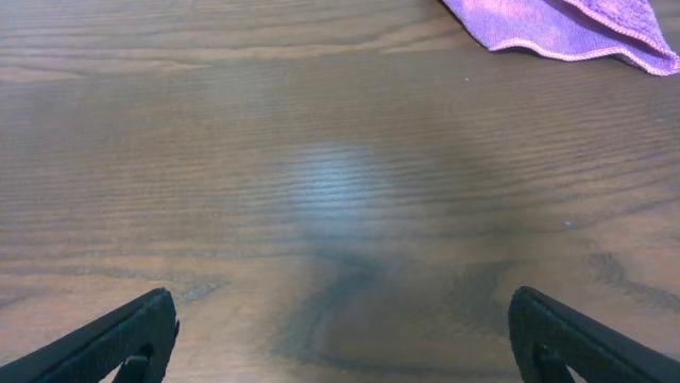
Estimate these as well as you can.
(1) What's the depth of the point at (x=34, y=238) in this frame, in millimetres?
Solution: 210 millimetres from the camera.
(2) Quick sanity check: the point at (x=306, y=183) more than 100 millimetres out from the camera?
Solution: yes
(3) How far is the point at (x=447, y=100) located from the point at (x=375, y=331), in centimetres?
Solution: I get 16.8 centimetres.
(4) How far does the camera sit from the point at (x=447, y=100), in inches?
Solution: Close to 9.9 inches.
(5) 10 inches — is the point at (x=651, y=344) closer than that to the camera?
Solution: yes
